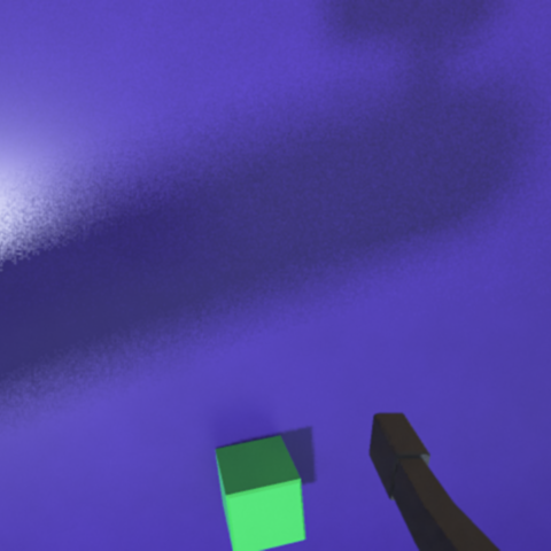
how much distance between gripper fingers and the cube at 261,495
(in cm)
About 16.3 centimetres from the cube at 261,495.
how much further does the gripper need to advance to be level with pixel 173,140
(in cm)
15.2 centimetres forward.
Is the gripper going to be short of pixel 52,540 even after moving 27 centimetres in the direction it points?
No.
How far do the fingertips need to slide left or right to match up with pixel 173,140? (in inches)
Roughly 0.5 inches left for pixel 173,140.
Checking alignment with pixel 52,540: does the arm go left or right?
I'd say left.
